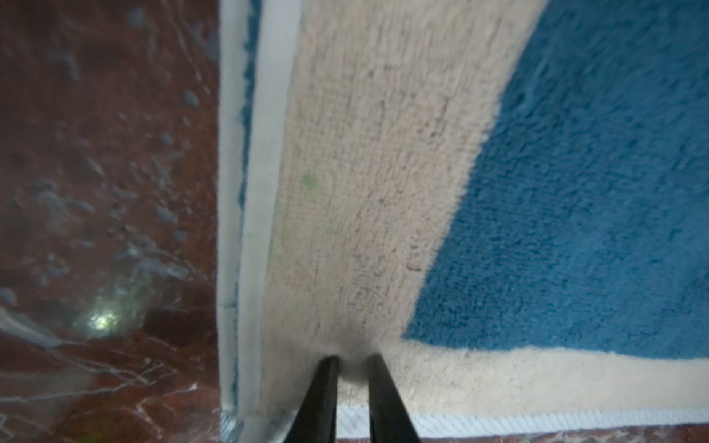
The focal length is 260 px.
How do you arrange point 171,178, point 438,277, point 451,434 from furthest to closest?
1. point 451,434
2. point 438,277
3. point 171,178

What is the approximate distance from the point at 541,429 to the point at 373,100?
18.5 cm

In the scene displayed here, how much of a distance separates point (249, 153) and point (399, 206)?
0.136 ft

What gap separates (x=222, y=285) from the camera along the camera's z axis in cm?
7.5

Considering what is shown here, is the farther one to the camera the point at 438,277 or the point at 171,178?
the point at 438,277

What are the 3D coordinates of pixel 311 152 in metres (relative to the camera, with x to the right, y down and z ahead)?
(-0.011, -0.016, 0.064)

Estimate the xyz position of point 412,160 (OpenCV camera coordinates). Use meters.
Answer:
(0.015, -0.015, 0.068)

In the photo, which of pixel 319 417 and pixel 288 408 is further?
pixel 288 408

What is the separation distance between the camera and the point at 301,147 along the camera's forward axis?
0.06 metres

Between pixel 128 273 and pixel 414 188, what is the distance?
8.2 centimetres

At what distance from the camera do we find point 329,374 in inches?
3.21

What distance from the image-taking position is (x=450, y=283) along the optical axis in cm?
8.7

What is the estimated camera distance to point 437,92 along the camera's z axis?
0.200 ft

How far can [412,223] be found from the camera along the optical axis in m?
0.08

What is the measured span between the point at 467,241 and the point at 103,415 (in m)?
0.14

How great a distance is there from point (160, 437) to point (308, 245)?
97 millimetres

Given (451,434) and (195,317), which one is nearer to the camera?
(195,317)

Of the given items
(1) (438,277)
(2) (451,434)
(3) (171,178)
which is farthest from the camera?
(2) (451,434)

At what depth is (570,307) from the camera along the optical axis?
0.09 metres

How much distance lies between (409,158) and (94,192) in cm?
7.7

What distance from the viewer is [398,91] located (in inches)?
2.38

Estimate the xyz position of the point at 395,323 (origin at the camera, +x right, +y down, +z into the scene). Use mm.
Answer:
(14, 34, 91)

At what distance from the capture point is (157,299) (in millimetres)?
74
